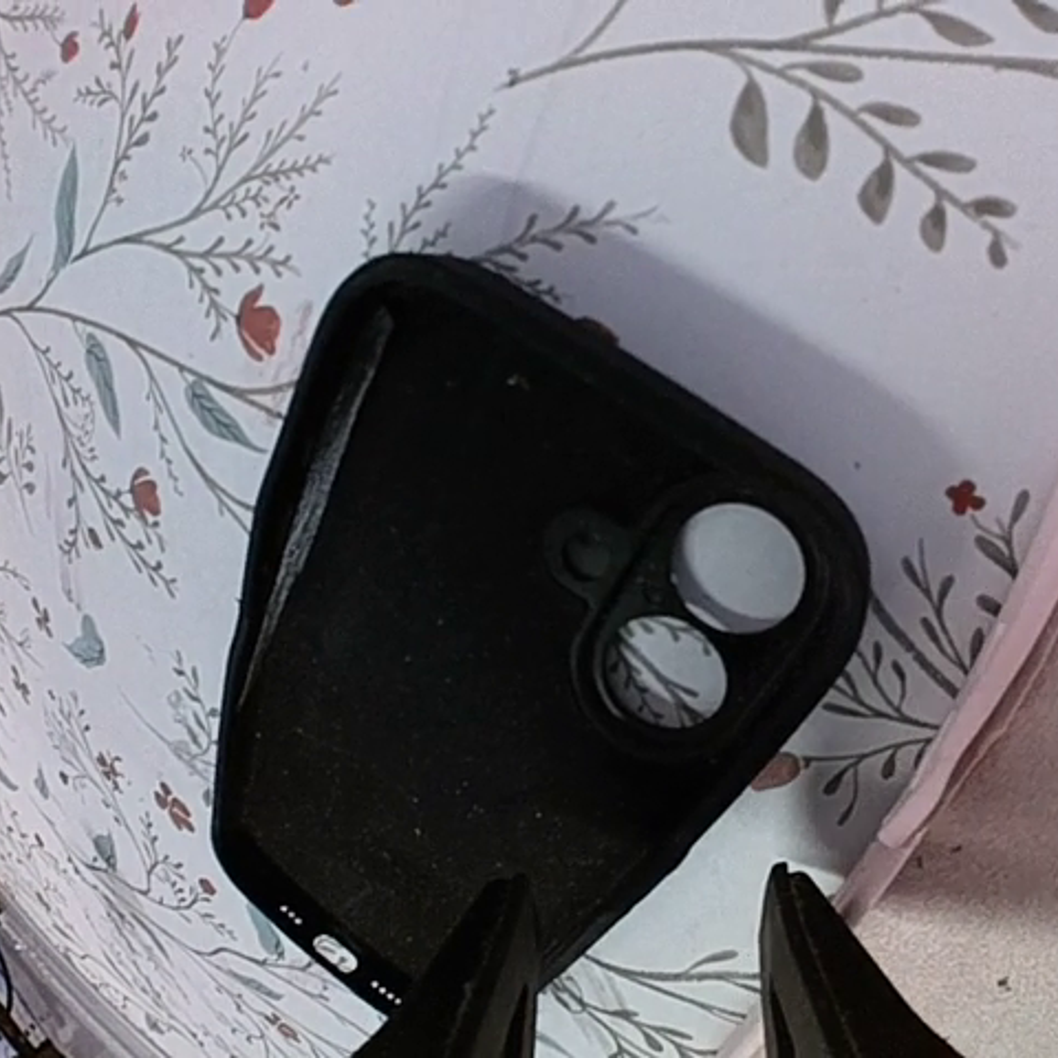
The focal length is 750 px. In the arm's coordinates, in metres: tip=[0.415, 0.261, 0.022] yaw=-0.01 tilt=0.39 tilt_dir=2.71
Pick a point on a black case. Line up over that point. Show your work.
Black case: at (479, 662)
Going straight down, the gripper lands at: (668, 867)
Error right in the image ≈ -0.028 m
Error up in the image ≈ 0.029 m
Image right, in the arm's axes = (cos(yaw), sin(yaw)) = (cos(-0.01), sin(-0.01)) = (1.000, -0.010)
Image up, in the arm's axes = (-sin(yaw), cos(yaw)) = (0.010, 1.000)
Move = error right · image right + error up · image up = -0.028 · (1.000, -0.010) + 0.029 · (0.010, 1.000) = (-0.028, 0.029) m
Goal = tip + move = (0.415, 0.261) + (-0.028, 0.029) = (0.387, 0.290) m
Distance to move = √((-0.028)² + 0.029²) = 0.040 m
Lined up before the move (within 0.02 m)? 0.040 ≥ 0.02, so no
